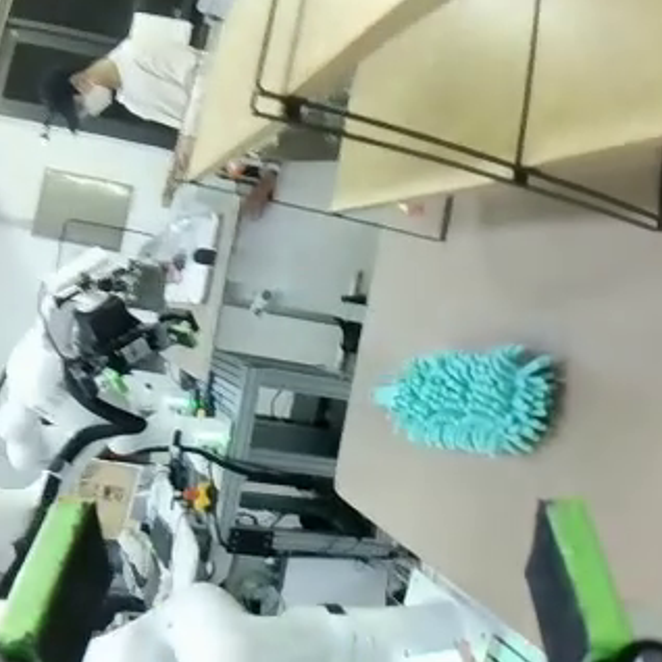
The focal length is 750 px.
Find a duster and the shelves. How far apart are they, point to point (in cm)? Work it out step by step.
Duster: at (469, 398), depth ≈ 74.3 cm
Shelves: at (563, 1), depth ≈ 48.5 cm
Difference in the image plane ≈ 30.8 cm
Depth difference = 74.3 - 48.5 = 25.8 cm
Total distance = sqrt(difference in the image plane^2 + depth difference^2) = sqrt(30.8^2 + 25.8^2) = 40.2 cm
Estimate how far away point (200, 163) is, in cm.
78.3
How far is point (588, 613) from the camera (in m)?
0.099
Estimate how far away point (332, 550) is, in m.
2.321
